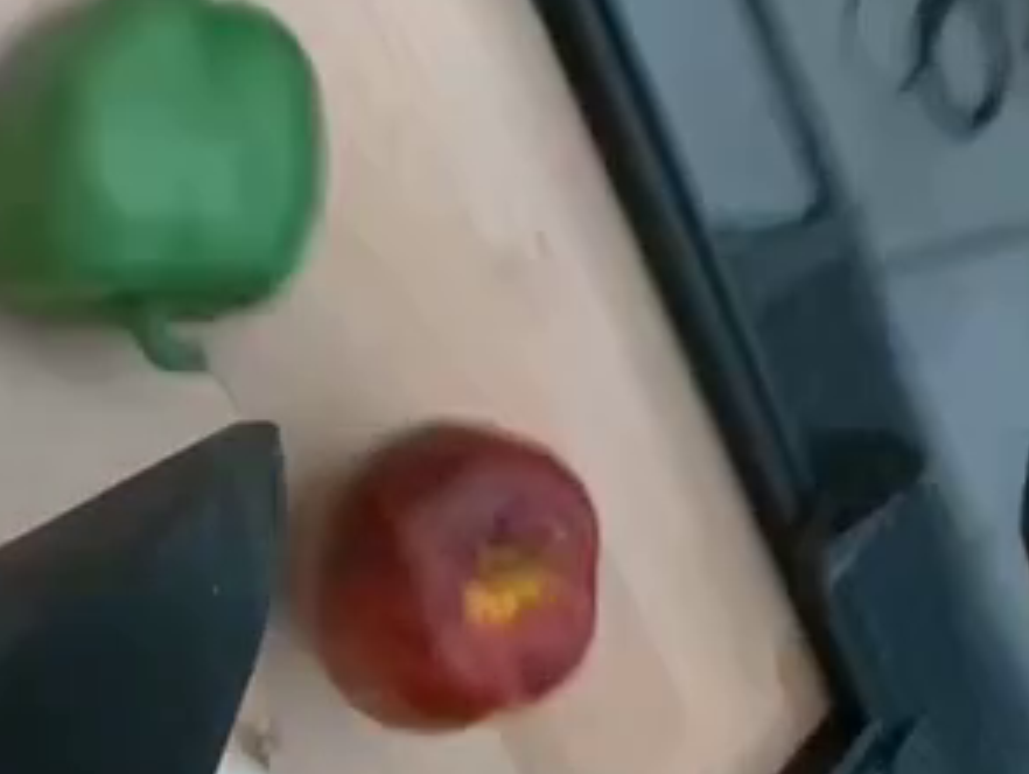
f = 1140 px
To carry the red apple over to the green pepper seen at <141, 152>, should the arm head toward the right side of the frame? no
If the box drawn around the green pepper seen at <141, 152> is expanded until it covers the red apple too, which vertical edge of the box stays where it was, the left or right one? left
